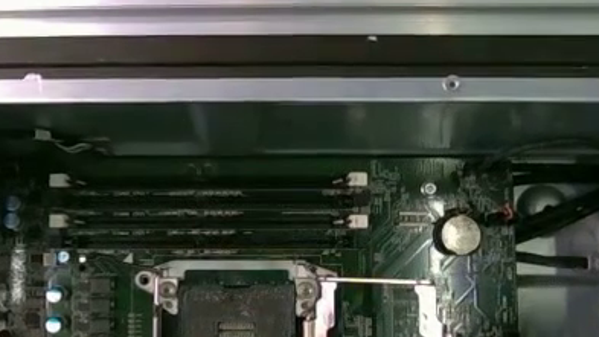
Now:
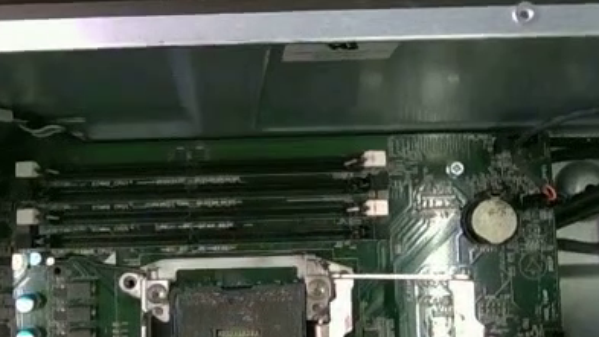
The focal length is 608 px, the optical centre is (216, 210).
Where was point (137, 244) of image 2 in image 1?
[152, 247]
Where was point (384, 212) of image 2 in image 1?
[365, 225]
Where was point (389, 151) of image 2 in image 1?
[371, 172]
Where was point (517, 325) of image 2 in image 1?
[479, 326]
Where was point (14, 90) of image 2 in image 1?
[55, 117]
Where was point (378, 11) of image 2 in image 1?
[342, 79]
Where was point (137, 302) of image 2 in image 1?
[150, 297]
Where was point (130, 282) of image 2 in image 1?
[144, 279]
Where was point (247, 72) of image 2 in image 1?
[247, 110]
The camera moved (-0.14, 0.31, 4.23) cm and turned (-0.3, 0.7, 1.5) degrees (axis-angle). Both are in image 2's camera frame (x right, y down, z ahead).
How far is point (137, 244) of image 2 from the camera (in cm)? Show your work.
Same point in image 1: (152, 247)
Lens distortion: small
Corrected for the turn = (152, 247) rotated by (0.3, -0.7, -1.5) degrees = (145, 246)
Parallax in x = 145 - 137 = 8 px, too small to triangulate
Estimated depth ~ 26.8 cm
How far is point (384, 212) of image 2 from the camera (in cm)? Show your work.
Same point in image 1: (365, 225)
Lens distortion: small
Corrected for the turn = (365, 225) rotated by (0.3, -0.7, -1.5) degrees = (357, 218)
Parallax in x = 357 - 384 = -27 px
Pixels from centre = 357 - 216 = 141 px
Depth = (focal length * move right - pixels from centre * move ahead) / parallax = (608 * (-0.14) - 141 * 4.23) / (-27) = (-85.12 - 596.43) / (-27) = -681.55 / (-27) = 25.2 cm
